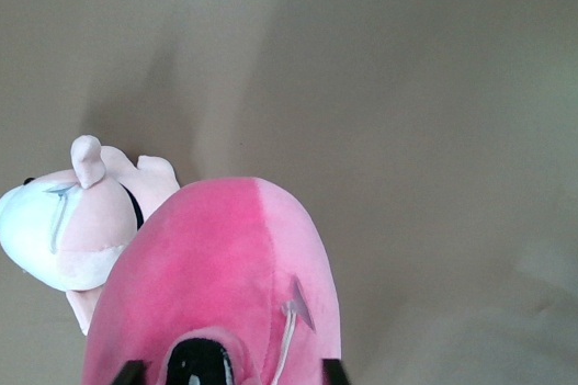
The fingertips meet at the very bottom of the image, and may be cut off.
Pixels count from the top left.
fingertips to the pink toy seen at (218, 296): 3.1 centimeters
